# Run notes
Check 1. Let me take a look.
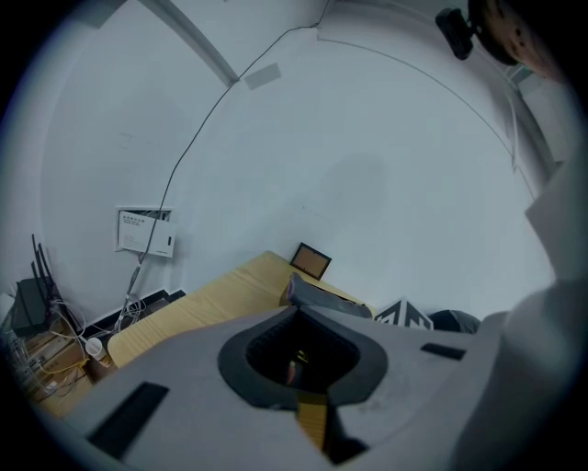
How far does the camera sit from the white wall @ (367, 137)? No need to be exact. 0.49 m.
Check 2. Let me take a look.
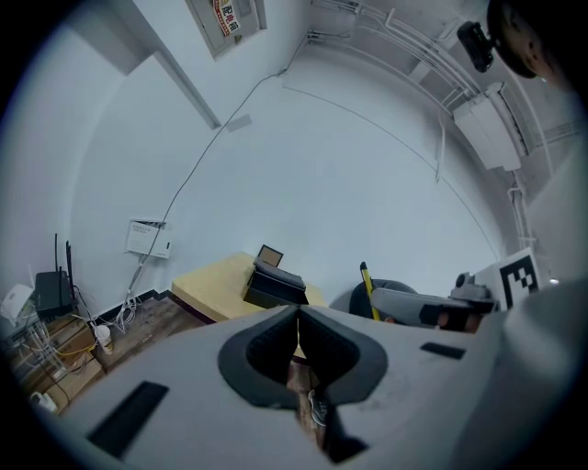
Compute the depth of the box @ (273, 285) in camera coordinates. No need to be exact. 0.56 m.
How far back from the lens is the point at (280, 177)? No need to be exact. 0.90 m.
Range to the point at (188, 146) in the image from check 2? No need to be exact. 0.68 m.
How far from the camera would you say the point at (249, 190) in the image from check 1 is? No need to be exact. 0.62 m.
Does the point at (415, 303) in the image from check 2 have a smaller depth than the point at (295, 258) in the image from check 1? Yes.
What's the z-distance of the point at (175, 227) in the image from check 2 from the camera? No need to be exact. 0.87 m.
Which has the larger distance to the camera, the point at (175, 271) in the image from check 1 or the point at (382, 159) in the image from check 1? The point at (175, 271) in the image from check 1.
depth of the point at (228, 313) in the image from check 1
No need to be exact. 0.24 m.
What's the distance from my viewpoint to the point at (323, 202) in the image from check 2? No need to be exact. 0.92 m.
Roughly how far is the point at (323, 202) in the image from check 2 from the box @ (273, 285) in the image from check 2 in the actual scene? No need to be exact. 0.63 m.
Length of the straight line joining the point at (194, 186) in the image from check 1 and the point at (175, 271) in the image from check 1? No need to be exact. 0.58 m.
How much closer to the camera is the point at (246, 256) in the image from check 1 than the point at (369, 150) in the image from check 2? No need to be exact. 0.25 m.
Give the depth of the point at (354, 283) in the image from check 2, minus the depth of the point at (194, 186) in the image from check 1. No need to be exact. 0.27 m.
